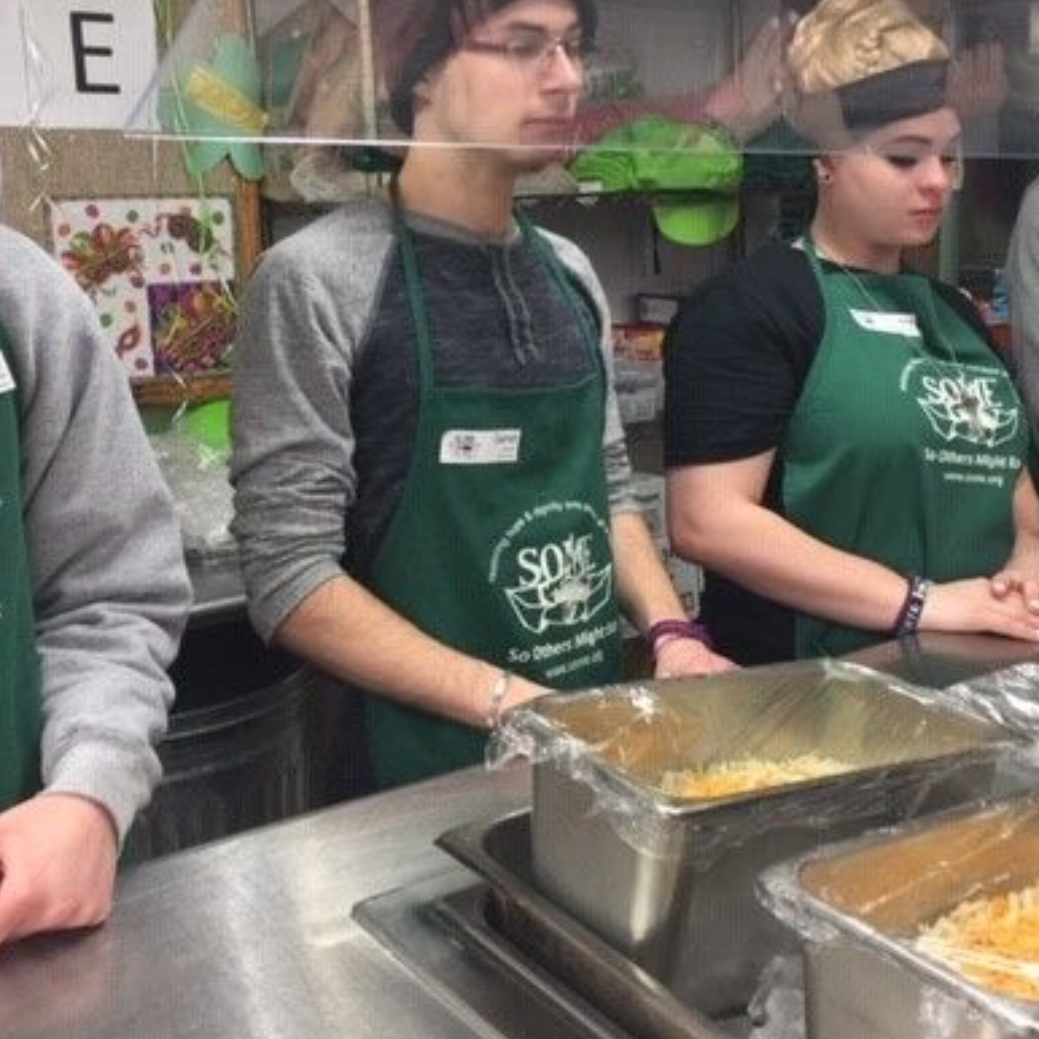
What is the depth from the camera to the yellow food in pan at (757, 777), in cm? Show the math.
Opposite edges: (661, 791), (837, 760)
Real size across the view: about 12.0 cm
Size in the image = sqrt((837 - 661)^2 + (791 - 760)^2) = 179 px
Focal length: about 1370 px
Distance from the camera = focal length * real size / size in the image = 1370 * 12.0 / 179 = 91.8 cm
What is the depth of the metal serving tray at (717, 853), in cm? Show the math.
Opposite edges: (500, 742), (1012, 742)
Real size across the view: about 28.3 cm
Size in the image = 1012 - 500 = 512 px
Distance from the camera = focal length * real size / size in the image = 1370 * 28.3 / 512 = 75.7 cm
